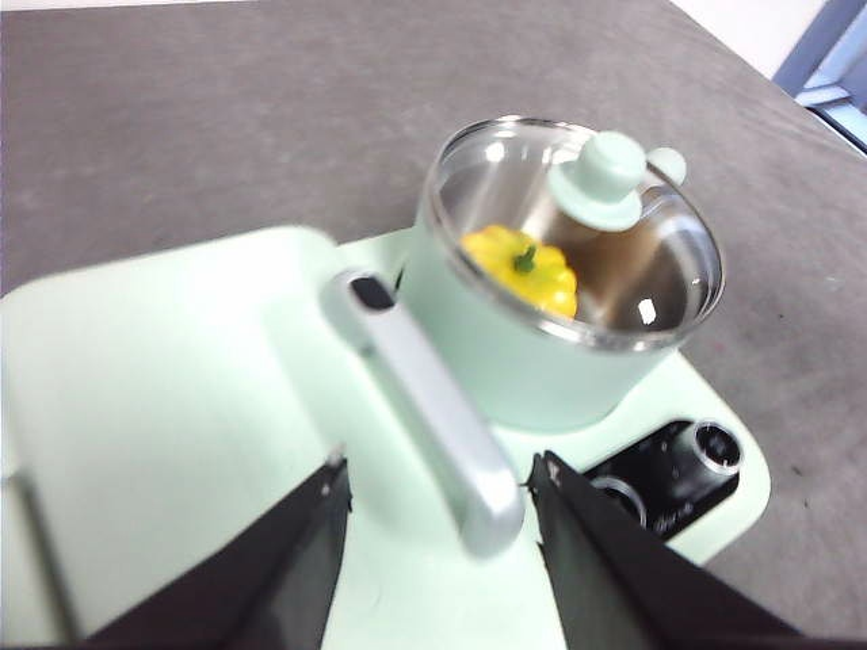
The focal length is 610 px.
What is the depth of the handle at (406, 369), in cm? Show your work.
Physical span ≈ 13.4 cm
Endpoints: (348, 271), (510, 542)
Apparent span = sqrt((510 - 348)^2 + (542 - 271)^2) = 316 px
Distance from the camera = focal length * physical span / apparent span = 610 * 13.4 / 316 = 25.9 cm
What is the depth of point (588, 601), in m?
0.090
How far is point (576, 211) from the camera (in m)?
0.285
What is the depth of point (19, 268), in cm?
37.3
